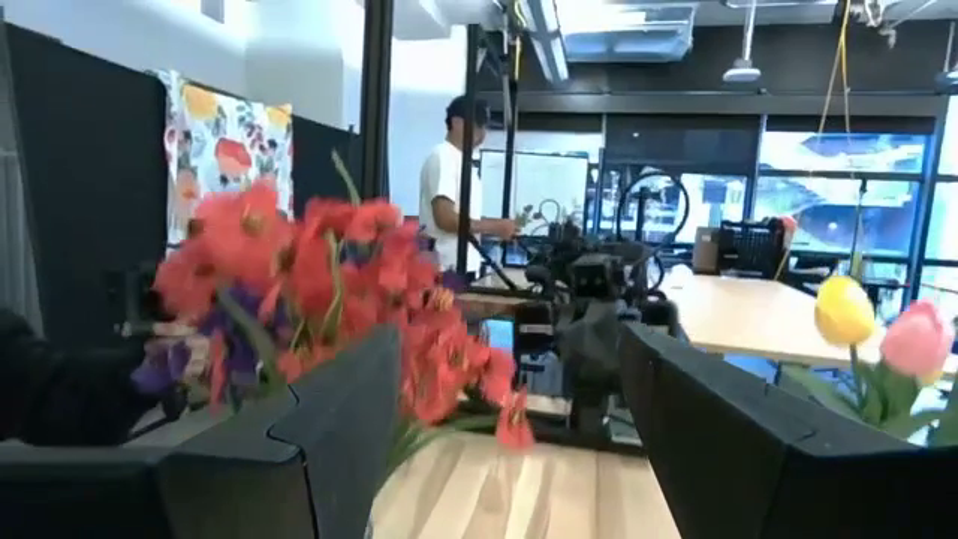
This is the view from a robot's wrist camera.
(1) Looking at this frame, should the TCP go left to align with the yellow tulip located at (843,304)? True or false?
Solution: False
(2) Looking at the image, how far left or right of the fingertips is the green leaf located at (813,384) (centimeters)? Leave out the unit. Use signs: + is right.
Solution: 25.8
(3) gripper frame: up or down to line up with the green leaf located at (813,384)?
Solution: down
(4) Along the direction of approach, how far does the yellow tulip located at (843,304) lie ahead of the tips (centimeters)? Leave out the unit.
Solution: 19.8
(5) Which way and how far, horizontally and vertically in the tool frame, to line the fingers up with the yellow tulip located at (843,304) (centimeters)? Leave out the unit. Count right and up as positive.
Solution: (23.5, -8.3)
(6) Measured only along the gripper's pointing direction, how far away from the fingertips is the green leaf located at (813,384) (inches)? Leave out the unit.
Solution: 9.1
